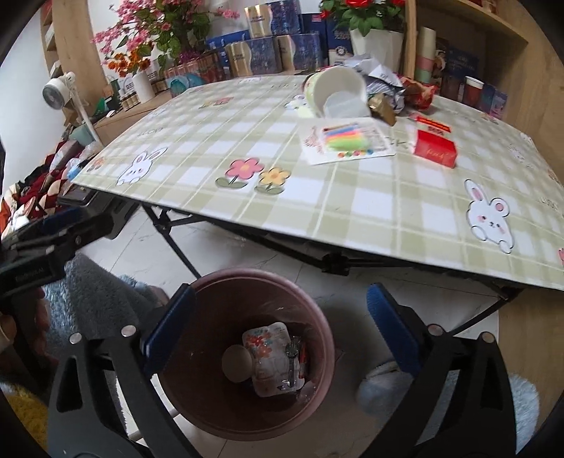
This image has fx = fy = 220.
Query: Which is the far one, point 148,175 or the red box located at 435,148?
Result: point 148,175
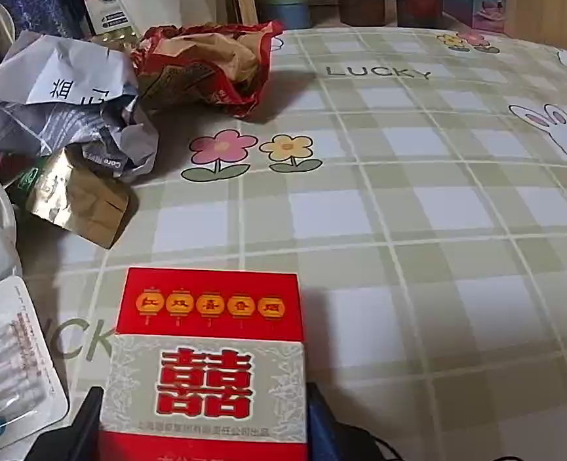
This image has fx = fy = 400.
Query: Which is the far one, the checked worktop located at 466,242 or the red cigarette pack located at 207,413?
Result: checked worktop
